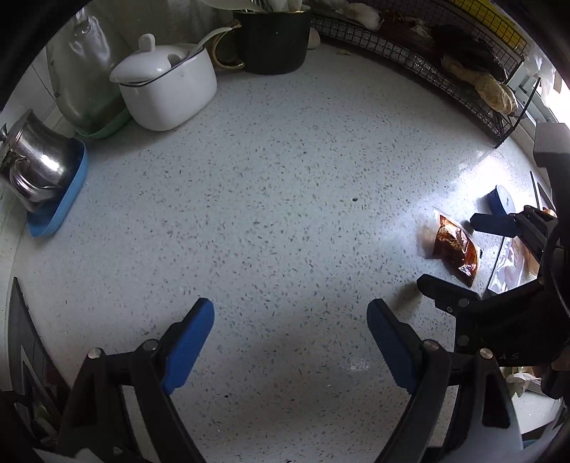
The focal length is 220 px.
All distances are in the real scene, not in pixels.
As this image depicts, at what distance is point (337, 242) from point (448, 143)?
20.5cm

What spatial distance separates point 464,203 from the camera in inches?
6.72

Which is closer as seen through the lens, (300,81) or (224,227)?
(224,227)

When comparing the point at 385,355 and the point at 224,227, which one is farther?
the point at 224,227

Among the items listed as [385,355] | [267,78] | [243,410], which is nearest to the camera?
[385,355]

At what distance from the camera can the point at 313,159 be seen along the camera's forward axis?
0.17 m

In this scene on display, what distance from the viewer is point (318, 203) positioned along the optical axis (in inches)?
6.32

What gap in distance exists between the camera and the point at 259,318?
0.441ft

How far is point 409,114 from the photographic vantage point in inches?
7.96

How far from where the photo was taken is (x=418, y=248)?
0.15 metres

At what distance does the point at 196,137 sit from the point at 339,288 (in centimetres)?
18.0

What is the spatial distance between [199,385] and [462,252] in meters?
0.23

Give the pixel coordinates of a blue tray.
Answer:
(61, 206)

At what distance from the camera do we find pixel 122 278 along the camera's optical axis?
0.14 m

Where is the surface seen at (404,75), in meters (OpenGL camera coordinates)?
(0.185, 0.260, -0.234)

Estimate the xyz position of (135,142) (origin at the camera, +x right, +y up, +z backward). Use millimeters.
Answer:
(-164, 104, -174)

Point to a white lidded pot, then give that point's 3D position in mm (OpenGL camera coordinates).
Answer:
[167, 93], at (-102, 124, -132)

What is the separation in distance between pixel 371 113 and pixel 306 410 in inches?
11.00

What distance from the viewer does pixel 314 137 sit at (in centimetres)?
18.0
